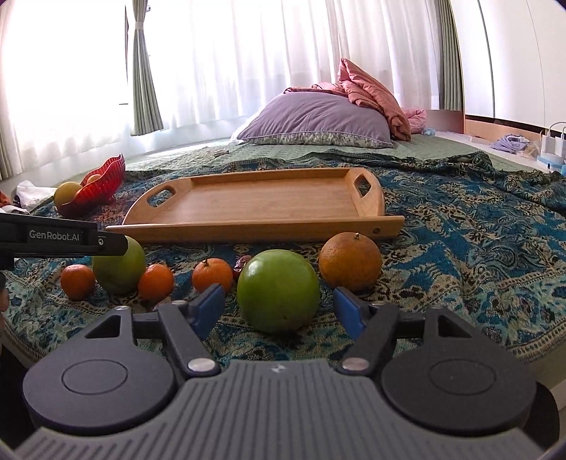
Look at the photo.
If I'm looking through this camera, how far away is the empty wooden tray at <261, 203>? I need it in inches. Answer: 15.1
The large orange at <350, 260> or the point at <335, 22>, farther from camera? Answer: point at <335, 22>
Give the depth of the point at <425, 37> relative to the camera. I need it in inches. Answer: 49.8
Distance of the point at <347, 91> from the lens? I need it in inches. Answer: 42.8
